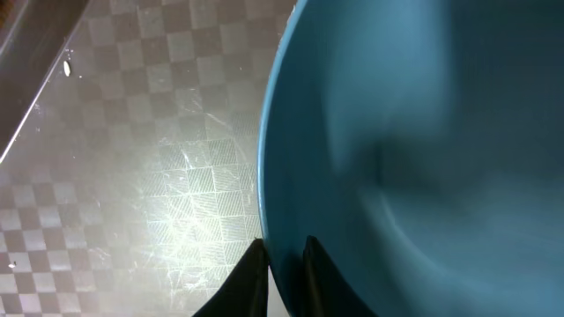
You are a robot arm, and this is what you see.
1. Out of the point at [498, 64] and the point at [149, 279], which is closer in?
the point at [498, 64]
2. How far is the point at [86, 49] from where the picture was taken?
13.5 centimetres
3. If you measured straight from the point at [443, 292] to the point at [498, 64] with a ruler, what would you get?
10.0 centimetres
4. How far away does the point at [480, 58] sit from the point where this was shot?
11.8 centimetres
5. Estimate how far from the lens the point at [491, 268] is.
12.6 centimetres
6. If I'm looking through this camera, how far away is the point at [14, 129]?
14.6 centimetres
7. Give the depth of the point at [443, 292] relative to the camera.
12.3 centimetres
